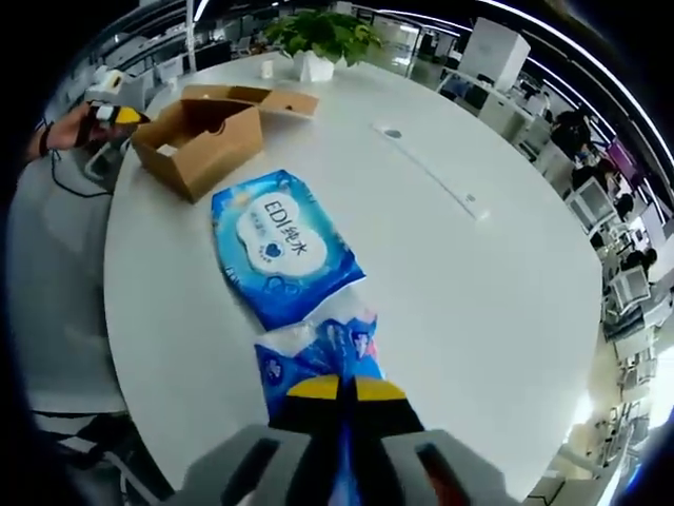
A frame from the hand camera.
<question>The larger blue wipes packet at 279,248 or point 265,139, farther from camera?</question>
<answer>point 265,139</answer>
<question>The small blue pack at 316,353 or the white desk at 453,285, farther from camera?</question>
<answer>the white desk</answer>
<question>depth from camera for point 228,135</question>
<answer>23.5 centimetres</answer>
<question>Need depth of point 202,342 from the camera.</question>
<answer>18.2 centimetres</answer>
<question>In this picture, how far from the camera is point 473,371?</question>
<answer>20.5 centimetres</answer>
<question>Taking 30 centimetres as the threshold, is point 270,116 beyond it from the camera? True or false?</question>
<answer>true</answer>
